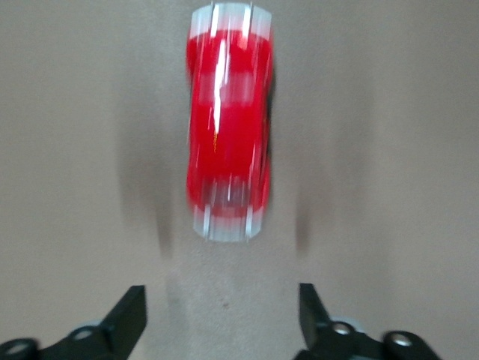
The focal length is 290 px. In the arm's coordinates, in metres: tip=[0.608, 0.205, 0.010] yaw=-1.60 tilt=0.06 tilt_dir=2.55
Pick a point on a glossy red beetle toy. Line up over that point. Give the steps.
Glossy red beetle toy: pixel (230, 39)
Where the gripper would land: (226, 280)
Gap right in the picture: about 0.008 m
Gap up in the picture: about 0.133 m
Picture right, in the arm's axes = (cos(yaw), sin(yaw)) = (cos(-1.60), sin(-1.60)) = (-0.029, -1.000)
Picture up, in the arm's axes = (-sin(yaw), cos(yaw)) = (1.000, -0.029)
Move = gap right * picture right + gap up * picture up = 0.008 * (-0.029, -1.000) + 0.133 * (1.000, -0.029) = (0.133, -0.012) m
Goal = tip + move = (0.608, 0.205) + (0.133, -0.012) = (0.741, 0.193) m
Distance to move = sqrt(0.133^2 + (-0.012)^2) = 0.134 m
Lined up already (within 0.02 m)? 0.134 >= 0.02, so no
